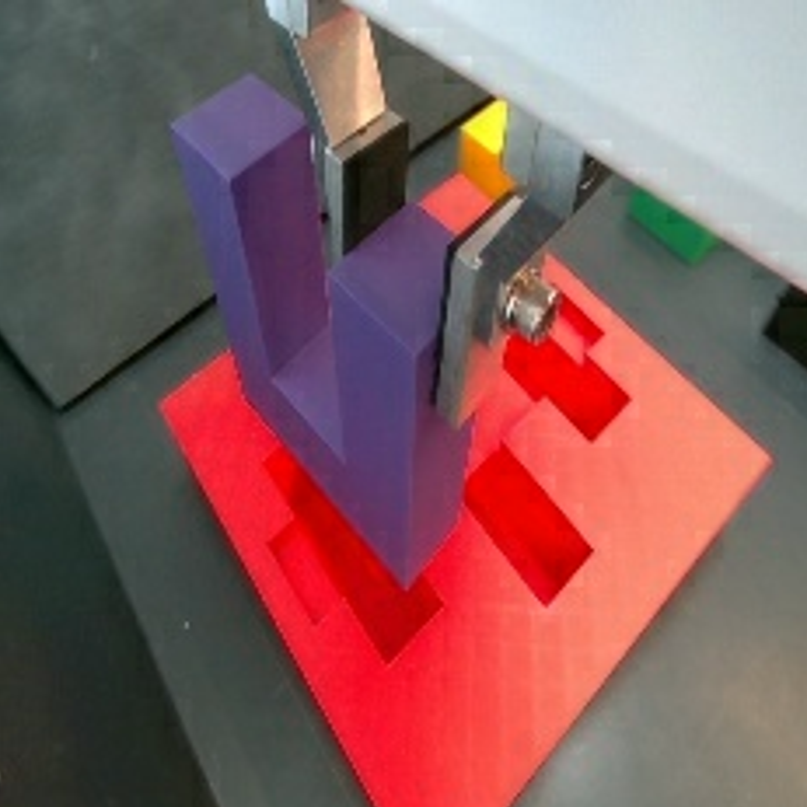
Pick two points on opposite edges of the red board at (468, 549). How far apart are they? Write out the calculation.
Physical size ≈ 23.8 cm
Edge pixels: (288, 648), (721, 412)
Size in pixels = sqrt((721 - 288)^2 + (648 - 412)^2) = 493 px
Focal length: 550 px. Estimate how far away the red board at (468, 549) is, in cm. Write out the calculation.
Depth = focal length * physical size / size in pixels = 550 * 23.8 / 493 = 26.6 cm
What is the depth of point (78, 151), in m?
0.36
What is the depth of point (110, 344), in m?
0.38
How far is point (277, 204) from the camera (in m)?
0.17
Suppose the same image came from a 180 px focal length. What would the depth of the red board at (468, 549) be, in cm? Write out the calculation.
Depth = focal length * physical size / size in pixels = 180 * 23.8 / 493 = 8.7 cm
